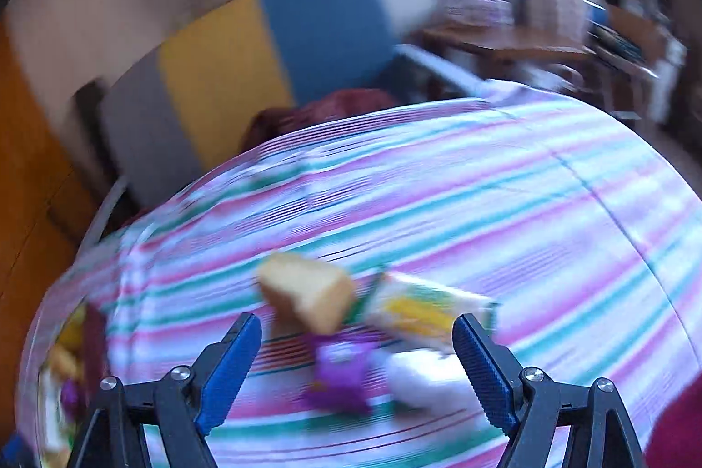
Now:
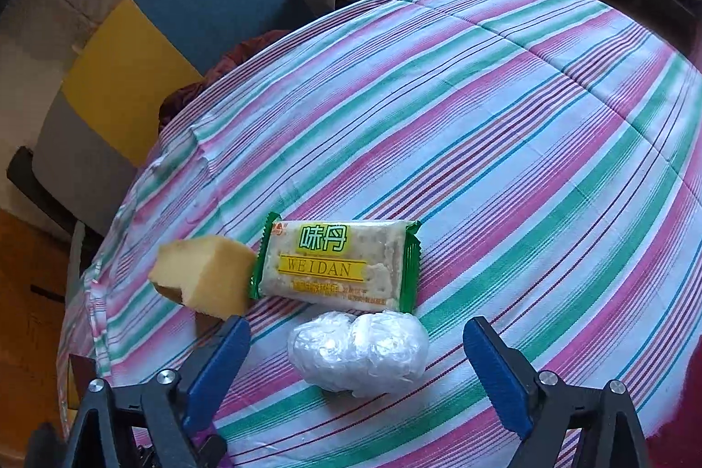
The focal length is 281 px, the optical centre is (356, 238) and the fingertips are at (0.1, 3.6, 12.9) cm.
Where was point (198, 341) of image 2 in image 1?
[271, 342]
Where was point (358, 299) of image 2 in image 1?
[447, 344]
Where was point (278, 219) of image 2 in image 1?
[386, 269]
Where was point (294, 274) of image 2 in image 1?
[397, 315]
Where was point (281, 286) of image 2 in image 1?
[381, 320]
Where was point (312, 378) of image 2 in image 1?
[403, 394]
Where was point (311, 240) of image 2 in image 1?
[415, 293]
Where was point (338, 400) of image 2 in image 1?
[409, 415]
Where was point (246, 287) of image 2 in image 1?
[345, 313]
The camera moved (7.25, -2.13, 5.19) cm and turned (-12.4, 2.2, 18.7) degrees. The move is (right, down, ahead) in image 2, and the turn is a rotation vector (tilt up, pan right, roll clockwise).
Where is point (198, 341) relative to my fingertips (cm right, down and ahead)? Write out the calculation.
Match in image 1: (271, 342)
Lens distortion: too large to triangulate
Estimated depth ≈ 20.0 cm
Right of the camera ≈ -13.5 cm
Down from the camera ≈ 8.8 cm
From the fingertips = (right, down, depth) - fingertips = (-13.5, 8.8, 20.0) - (0.1, 3.6, 12.9) = (-13.6, 5.2, 7.1) cm
Would closing now pinch that exact spot? no
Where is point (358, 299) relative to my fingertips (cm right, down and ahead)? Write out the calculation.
Match in image 1: (447, 344)
Lens distortion: too large to triangulate
Estimated depth ≈ 14.6 cm
Right of the camera = (x - centre x) · depth / focal length = (358 - 356) · 14.6 / 281 = 0.1 cm
Down from the camera = (y - centre y) · depth / focal length = (299 - 238) · 14.6 / 281 = 3.2 cm
From the fingertips = (right, down, depth) - fingertips = (0.1, 3.2, 14.6) - (0.1, 3.6, 12.9) = (0.0, -0.4, 1.7) cm
Would closing now pinch that exact spot? no
